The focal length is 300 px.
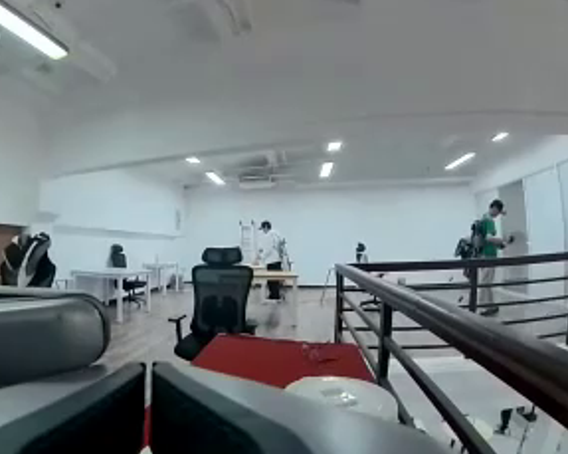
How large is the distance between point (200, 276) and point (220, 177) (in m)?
3.431

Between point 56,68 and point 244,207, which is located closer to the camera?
point 56,68

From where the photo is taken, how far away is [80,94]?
9.368 feet

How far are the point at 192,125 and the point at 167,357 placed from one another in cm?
237.4

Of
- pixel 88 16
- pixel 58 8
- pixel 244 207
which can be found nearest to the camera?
pixel 58 8

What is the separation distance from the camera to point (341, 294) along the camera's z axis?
2581 mm

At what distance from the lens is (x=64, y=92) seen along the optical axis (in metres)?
2.836

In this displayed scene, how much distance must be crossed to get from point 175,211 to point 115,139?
3471 mm

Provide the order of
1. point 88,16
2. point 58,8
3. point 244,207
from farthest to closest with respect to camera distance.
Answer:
point 244,207
point 88,16
point 58,8

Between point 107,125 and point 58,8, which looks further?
point 107,125

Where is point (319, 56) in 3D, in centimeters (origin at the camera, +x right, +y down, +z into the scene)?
(42.4, -155.7, 271.4)

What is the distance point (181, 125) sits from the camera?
2.783 m

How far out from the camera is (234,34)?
2740mm

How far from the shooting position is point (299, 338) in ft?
12.308

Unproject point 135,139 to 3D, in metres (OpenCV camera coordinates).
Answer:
(-1.514, -0.955, 2.808)

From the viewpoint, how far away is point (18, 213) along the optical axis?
2.547 m

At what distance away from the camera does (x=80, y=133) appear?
2.853 metres

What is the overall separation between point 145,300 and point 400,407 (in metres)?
4.891

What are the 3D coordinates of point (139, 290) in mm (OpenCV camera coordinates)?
(-2636, 1253, 5105)

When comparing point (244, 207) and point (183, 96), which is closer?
point (183, 96)

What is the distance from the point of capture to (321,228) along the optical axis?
625.8cm

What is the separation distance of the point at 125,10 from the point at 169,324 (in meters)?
3.856

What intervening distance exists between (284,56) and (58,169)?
2914 millimetres
